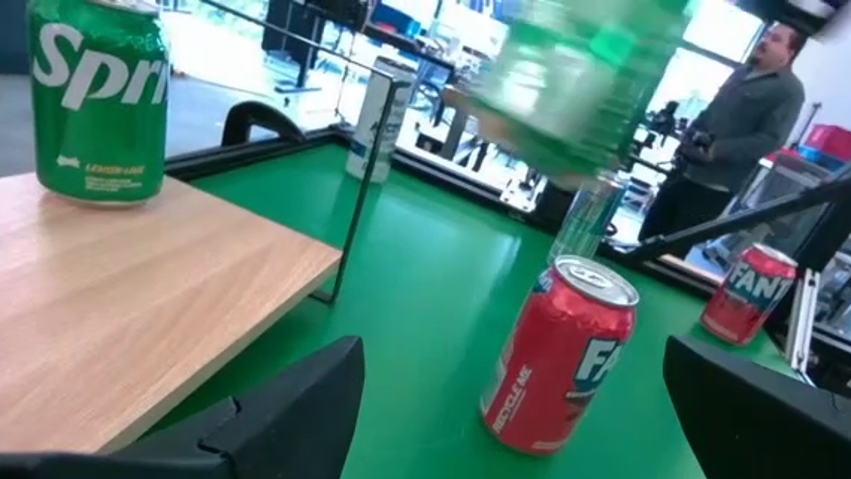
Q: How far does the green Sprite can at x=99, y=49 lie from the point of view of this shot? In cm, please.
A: 26 cm
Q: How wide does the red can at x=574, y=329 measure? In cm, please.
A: 6 cm
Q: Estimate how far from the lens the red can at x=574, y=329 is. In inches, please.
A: 11 in
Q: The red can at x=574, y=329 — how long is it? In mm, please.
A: 132 mm
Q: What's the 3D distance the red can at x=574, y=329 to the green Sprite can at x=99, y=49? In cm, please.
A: 31 cm
